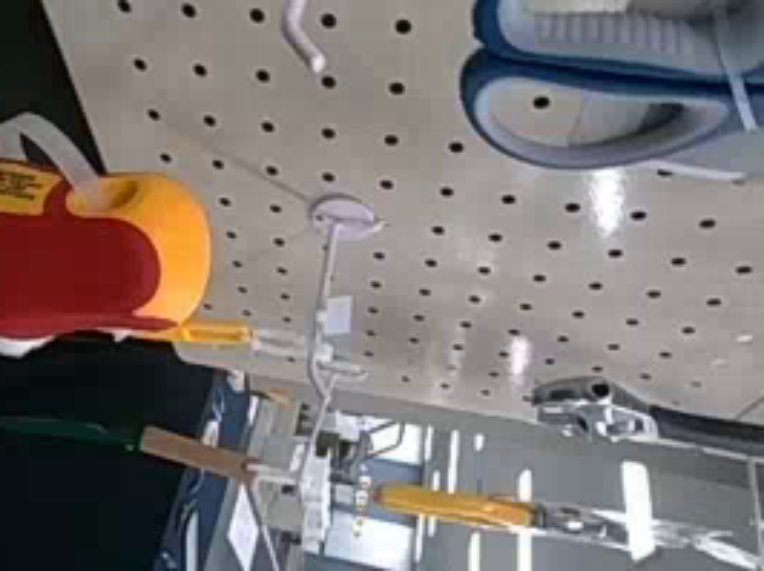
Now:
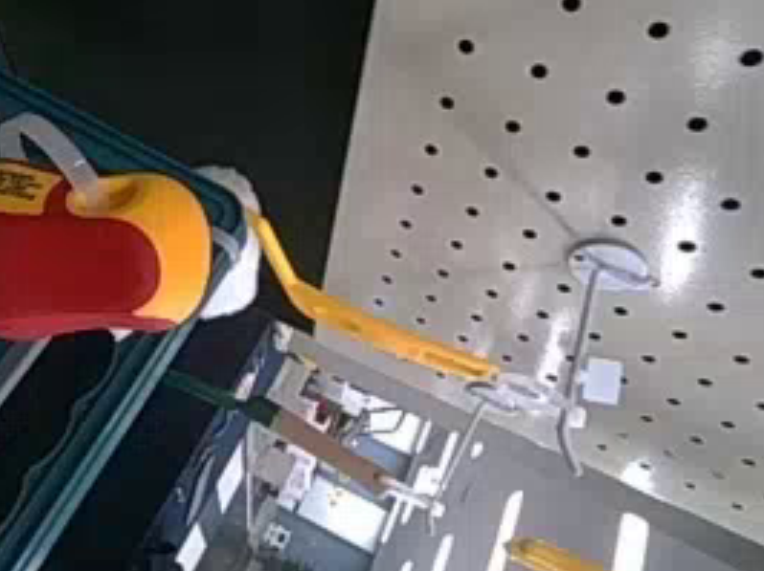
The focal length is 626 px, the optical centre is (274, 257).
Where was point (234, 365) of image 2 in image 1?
[192, 417]
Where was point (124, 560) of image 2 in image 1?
out of view
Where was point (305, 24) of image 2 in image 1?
[30, 78]
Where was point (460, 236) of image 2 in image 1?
[230, 226]
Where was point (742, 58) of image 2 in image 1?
[326, 22]
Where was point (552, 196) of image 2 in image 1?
[271, 171]
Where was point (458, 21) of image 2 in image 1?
[122, 43]
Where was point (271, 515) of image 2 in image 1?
[300, 564]
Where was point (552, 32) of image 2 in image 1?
[190, 37]
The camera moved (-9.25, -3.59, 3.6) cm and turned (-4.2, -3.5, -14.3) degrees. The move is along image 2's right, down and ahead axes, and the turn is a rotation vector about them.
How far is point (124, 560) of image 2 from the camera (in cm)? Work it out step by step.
Same point in image 1: out of view, so can't triangulate
Depth by eye ≈ 136.2 cm
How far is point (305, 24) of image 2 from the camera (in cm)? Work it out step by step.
Same point in image 1: (30, 78)
Lens distortion: small
Corrected for the turn = (30, 78) rotated by (4.2, 3.5, 14.3) degrees = (124, -19)
Shift in x = 124 − 305 = -181 px
Pixels from centre = 124 − 274 = -150 px
Depth = (focal length × move right − pixels from centre × move ahead) ÷ shift = (626 × (-9.25) − (-150) × 3.6) ÷ (-181) = (-5790.5 − (-540)) ÷ (-181) = -5250.5 ÷ (-181) = 29.0 cm
